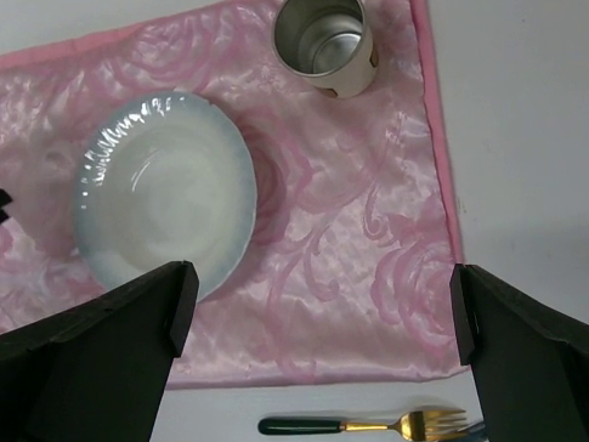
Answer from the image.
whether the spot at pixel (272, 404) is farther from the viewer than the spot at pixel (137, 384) yes
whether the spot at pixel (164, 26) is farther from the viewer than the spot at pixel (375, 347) yes
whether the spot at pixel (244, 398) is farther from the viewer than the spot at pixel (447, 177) yes
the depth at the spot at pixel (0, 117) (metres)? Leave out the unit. 0.590
